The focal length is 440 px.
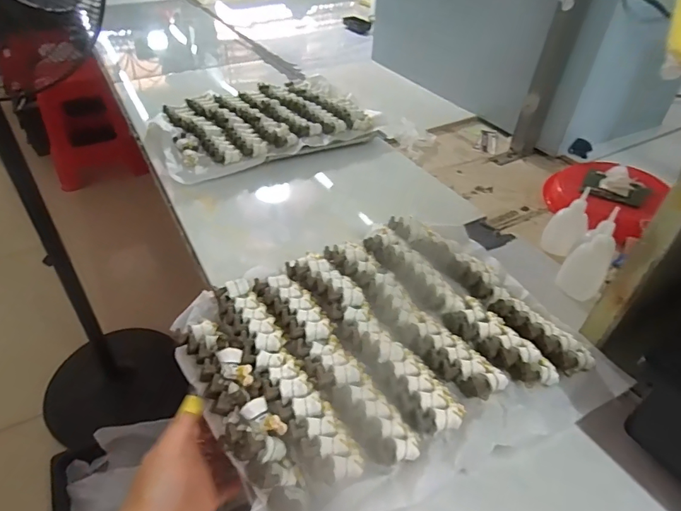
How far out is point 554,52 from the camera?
0.724m

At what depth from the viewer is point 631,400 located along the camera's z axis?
1.362 feet

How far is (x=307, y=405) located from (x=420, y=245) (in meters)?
0.248

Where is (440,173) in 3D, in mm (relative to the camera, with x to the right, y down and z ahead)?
(167, -140, 760)

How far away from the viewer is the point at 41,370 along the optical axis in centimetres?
151.1

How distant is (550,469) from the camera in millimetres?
382

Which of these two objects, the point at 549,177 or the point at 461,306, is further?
the point at 549,177

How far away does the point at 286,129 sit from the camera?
75.1 cm

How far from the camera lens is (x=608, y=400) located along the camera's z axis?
16.48 inches

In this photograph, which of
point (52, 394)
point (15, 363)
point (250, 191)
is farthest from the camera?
point (15, 363)

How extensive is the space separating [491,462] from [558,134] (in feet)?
2.017

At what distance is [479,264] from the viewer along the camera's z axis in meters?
0.514

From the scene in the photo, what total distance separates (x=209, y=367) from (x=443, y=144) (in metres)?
0.623

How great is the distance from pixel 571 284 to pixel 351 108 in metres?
0.486

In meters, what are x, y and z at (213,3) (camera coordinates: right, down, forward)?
(-0.689, -1.367, 2.319)

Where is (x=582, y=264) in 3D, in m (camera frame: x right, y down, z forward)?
(0.276, 0.009, 0.529)

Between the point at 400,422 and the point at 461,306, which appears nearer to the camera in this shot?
the point at 400,422

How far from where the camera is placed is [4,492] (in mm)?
1252

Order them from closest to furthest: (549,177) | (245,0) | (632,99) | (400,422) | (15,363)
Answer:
(400,422) → (549,177) → (632,99) → (15,363) → (245,0)

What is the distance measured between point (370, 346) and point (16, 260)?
65.59 inches

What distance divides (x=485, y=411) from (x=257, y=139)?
539 mm

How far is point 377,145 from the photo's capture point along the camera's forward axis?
0.804 meters

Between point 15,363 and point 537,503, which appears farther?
point 15,363
